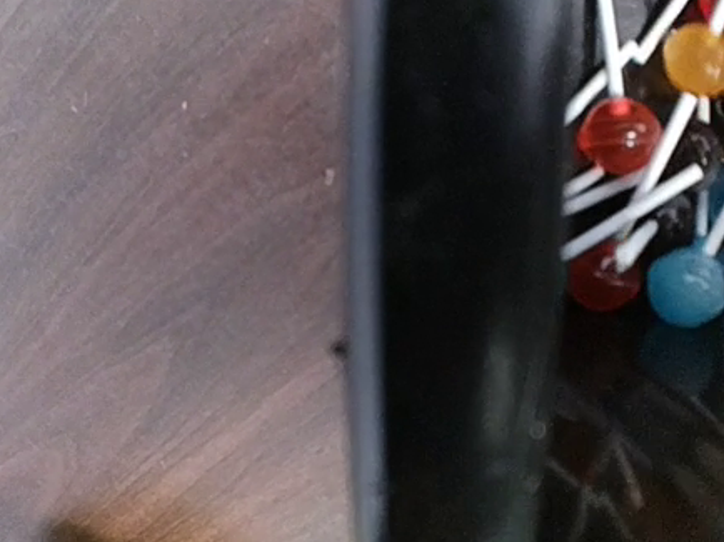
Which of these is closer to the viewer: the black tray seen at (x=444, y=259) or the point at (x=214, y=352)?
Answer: the black tray seen at (x=444, y=259)
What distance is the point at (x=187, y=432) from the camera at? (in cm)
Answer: 18.0 cm
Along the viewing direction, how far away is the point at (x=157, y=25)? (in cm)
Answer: 15.2 cm
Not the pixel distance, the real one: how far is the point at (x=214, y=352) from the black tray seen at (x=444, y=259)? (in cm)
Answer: 15.1 cm
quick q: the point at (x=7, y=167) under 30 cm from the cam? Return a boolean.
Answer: true
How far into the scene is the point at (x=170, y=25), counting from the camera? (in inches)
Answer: 5.9 in
